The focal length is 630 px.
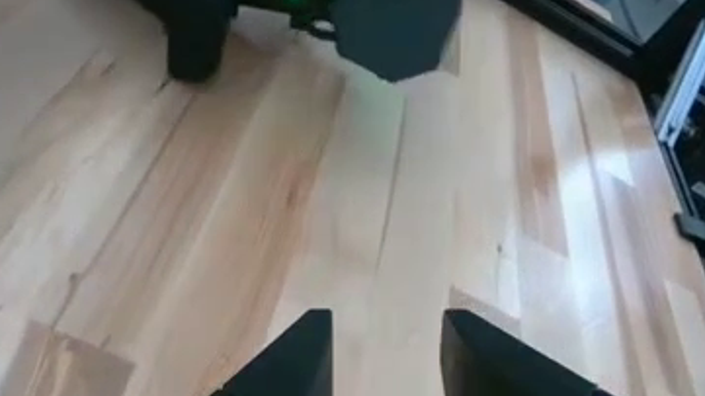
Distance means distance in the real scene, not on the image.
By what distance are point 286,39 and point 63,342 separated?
26.8 cm

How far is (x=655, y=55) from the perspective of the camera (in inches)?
28.03

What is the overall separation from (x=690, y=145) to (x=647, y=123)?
13.6cm

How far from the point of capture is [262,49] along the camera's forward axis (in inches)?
16.11

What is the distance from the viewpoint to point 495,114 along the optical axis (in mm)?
507

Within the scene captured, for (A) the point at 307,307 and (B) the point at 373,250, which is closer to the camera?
(A) the point at 307,307

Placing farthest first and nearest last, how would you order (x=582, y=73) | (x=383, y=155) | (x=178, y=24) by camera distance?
1. (x=582, y=73)
2. (x=383, y=155)
3. (x=178, y=24)

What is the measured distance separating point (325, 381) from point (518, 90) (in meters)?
0.512

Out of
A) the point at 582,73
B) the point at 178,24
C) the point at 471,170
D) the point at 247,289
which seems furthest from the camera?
the point at 582,73

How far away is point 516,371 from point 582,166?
18.55 inches

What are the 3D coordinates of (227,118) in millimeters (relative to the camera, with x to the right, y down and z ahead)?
(-69, -44, 348)

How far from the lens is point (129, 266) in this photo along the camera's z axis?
0.255 metres

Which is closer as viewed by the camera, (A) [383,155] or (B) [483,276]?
(B) [483,276]

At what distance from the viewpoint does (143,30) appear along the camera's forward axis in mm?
364

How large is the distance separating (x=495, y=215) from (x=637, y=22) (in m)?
0.465

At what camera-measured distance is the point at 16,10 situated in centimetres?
32.4

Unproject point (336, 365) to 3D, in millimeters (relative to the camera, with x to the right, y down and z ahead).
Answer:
(-7, 73, 271)

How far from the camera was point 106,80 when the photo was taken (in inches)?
12.63

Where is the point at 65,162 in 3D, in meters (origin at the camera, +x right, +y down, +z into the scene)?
(-0.126, -0.015, 0.274)

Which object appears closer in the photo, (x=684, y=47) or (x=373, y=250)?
(x=373, y=250)

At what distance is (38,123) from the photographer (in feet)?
0.924

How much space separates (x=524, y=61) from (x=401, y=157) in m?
0.265

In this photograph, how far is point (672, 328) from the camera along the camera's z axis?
16.68 inches
